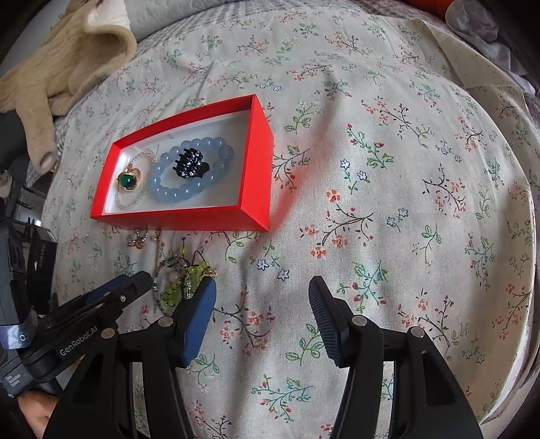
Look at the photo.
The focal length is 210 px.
How far away does point [312, 225] sit from the point where this was shot, in centimeters? Just the number.
16
How far away does point [237, 214] sit from the point where this was shot, in centimeters? Just the number.
12
How far away does point [369, 340] sit from the point where this was shot, in centimeters? Just the number.
6
How far away does point [330, 69] sit from the point where this was shot, in centimeters? Just the number.
19
How far away does point [208, 311] sit from the point where this was shot, in centimeters? Just the number.
10
How far away does point [412, 129] sit from the point where this was shot, in centimeters? Just the number.
16
So how far away from us is point [222, 239] in this picture, in centimeters? Just the number.
17
Distance from point [222, 239] to point [369, 340], in centimeters? Just the number.
14
